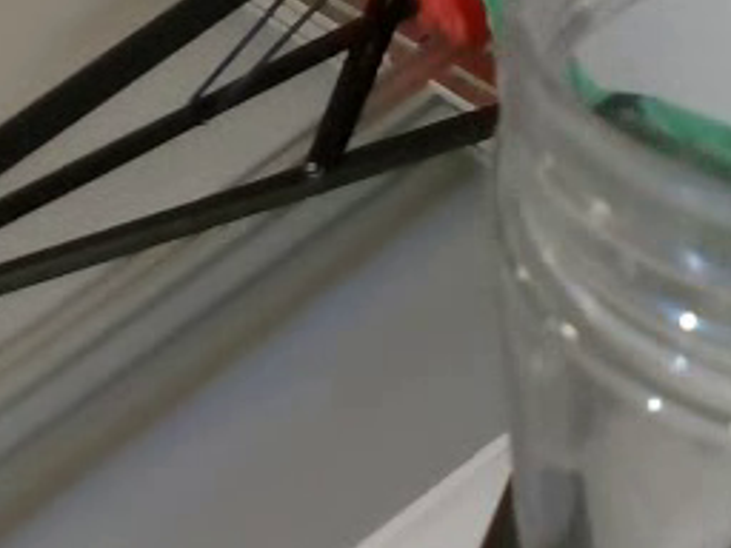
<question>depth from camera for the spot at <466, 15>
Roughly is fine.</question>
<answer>43 in</answer>
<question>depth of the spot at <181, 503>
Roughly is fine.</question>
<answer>41 in</answer>
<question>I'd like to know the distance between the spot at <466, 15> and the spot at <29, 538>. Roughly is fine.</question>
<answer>17 in</answer>
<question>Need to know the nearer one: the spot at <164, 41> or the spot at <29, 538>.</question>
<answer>the spot at <164, 41></answer>
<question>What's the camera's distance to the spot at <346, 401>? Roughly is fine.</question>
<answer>41 in</answer>
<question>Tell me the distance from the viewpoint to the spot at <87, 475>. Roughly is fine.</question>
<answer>43 in</answer>
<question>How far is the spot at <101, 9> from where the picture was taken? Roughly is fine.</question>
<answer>73 in</answer>
